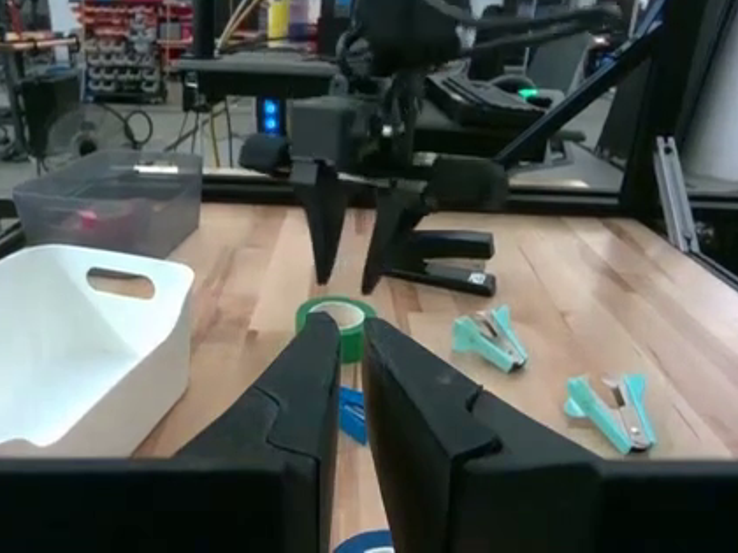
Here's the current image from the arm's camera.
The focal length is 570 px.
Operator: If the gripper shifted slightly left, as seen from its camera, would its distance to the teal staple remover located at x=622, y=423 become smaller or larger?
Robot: larger
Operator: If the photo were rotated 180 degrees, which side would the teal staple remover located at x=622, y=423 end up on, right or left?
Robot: left
